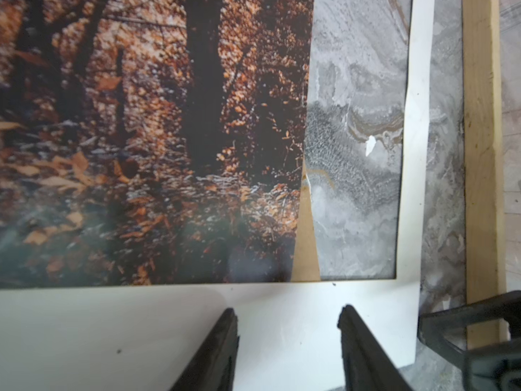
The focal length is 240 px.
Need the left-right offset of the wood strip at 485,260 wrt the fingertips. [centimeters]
right: 14.9 centimeters
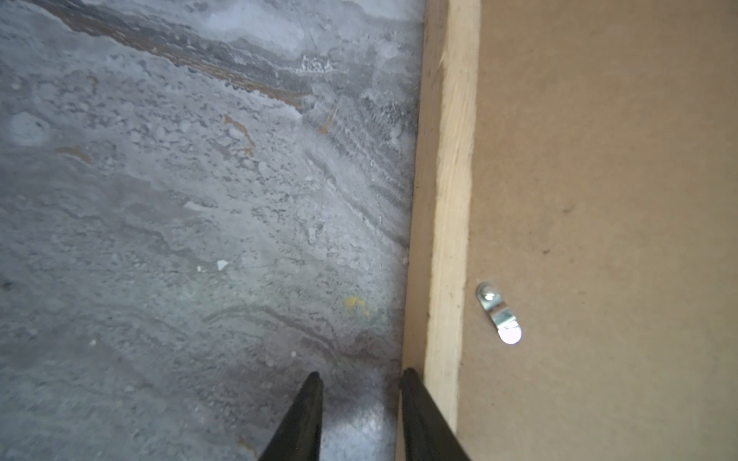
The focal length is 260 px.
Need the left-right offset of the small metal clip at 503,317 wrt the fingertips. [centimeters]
right: 6.5 centimeters
